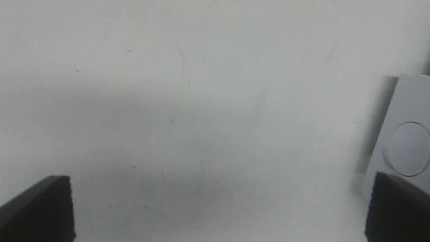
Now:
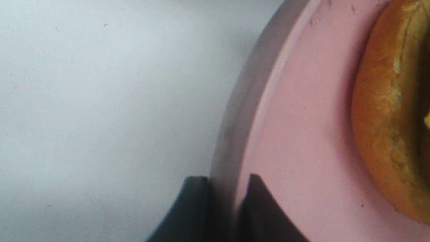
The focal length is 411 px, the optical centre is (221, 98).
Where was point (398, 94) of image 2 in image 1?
out of view
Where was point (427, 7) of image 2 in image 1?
out of view
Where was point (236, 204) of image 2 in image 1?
moved
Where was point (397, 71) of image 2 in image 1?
out of view
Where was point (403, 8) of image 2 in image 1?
out of view
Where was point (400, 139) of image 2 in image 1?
out of view
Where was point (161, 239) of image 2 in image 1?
on the gripper
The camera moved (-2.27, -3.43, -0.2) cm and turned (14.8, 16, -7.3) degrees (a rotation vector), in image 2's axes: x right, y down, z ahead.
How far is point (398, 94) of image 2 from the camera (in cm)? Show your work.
Match in image 1: out of view, so can't triangulate
Depth by eye ≈ 14.7 cm
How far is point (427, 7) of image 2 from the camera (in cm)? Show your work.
Match in image 1: out of view, so can't triangulate
Depth by eye ≈ 15.5 cm
